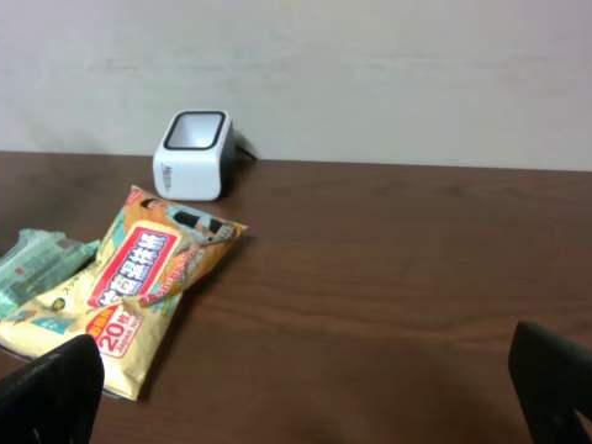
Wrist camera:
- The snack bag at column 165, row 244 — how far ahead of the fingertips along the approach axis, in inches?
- About 9.1 inches.
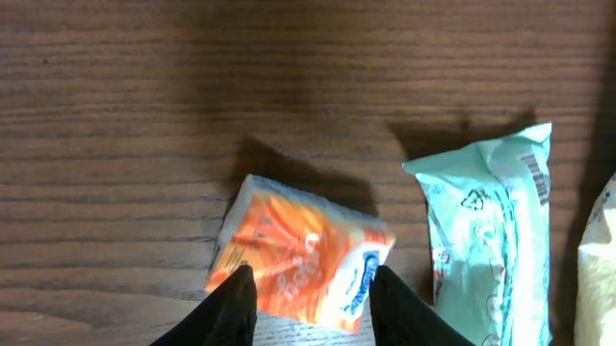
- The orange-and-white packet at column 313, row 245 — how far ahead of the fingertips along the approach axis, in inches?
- About 1.3 inches.
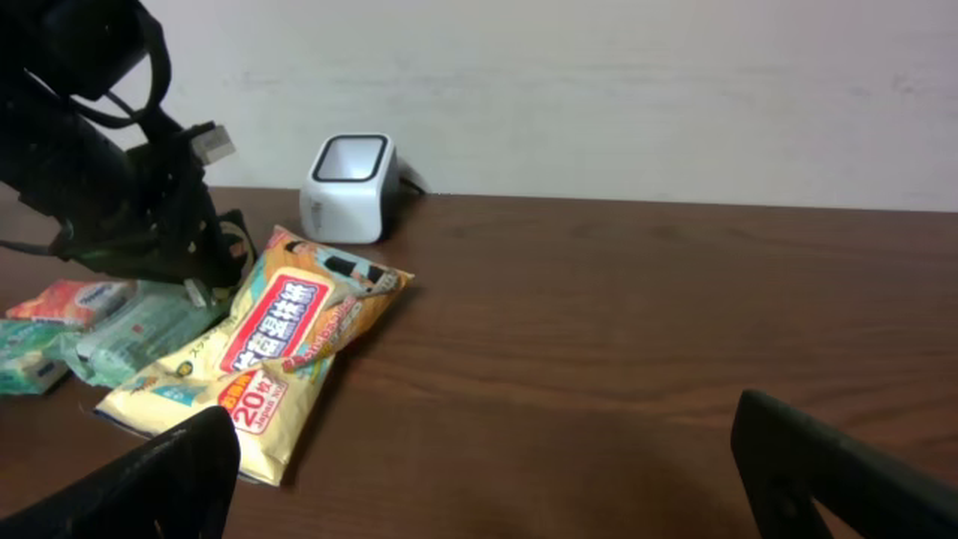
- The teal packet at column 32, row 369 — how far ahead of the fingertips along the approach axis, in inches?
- About 7.8 inches.
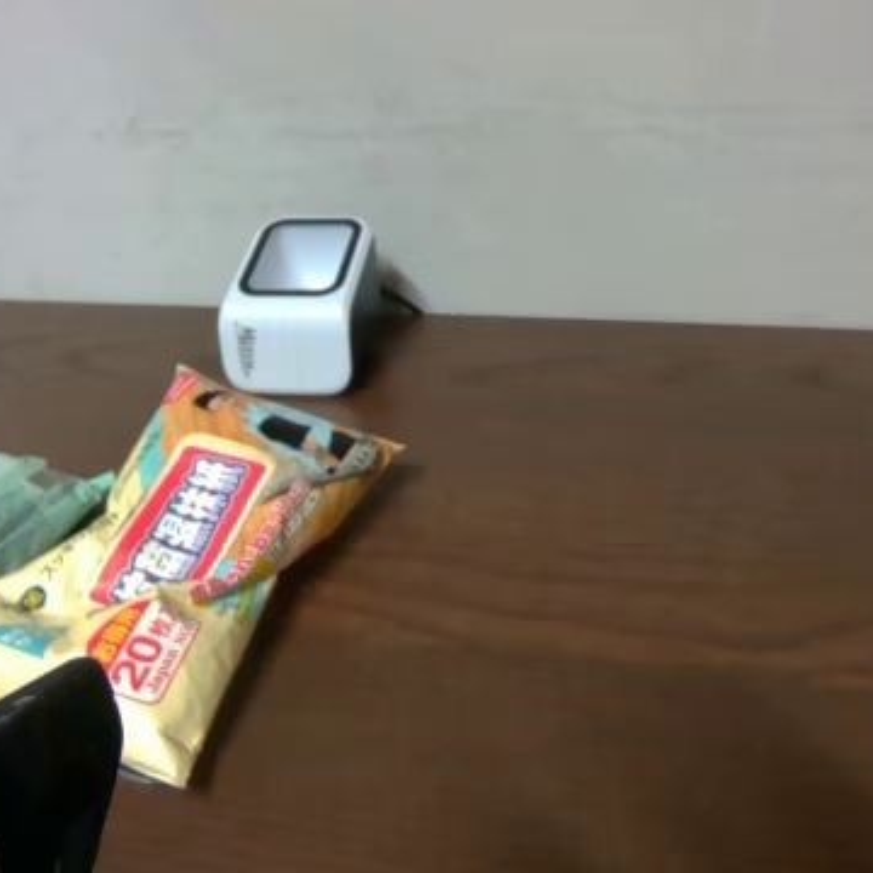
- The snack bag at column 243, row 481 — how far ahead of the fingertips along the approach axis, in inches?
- About 9.1 inches.
